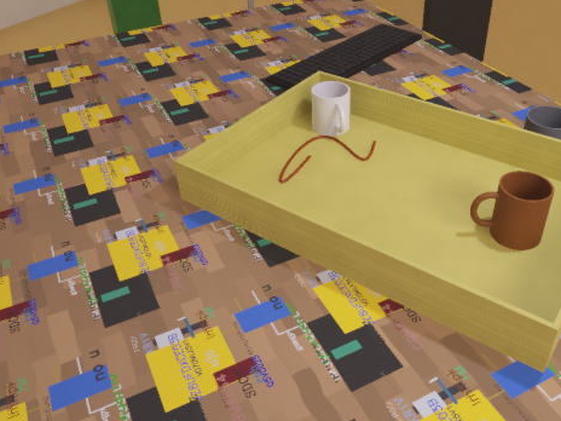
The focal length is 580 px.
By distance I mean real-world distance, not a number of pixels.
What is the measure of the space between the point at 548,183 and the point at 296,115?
0.512 metres

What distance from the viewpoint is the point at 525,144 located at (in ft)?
3.150

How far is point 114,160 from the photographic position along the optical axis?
3.549 ft

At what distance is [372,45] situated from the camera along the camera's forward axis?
140.7cm

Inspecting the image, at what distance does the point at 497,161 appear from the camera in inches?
39.77

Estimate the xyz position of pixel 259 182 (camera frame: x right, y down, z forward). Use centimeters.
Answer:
(-3.6, -4.9, 99.9)

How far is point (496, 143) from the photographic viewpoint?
39.12 inches

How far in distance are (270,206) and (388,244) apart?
185 millimetres

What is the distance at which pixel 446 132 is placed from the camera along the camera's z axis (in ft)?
3.434

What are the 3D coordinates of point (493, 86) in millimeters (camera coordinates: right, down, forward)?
(469, -273, 1243)

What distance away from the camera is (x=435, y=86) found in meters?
1.255

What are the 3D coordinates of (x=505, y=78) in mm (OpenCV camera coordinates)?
(509, -299, 1272)

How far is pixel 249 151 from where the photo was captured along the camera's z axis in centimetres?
107.1

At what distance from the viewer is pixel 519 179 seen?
839mm
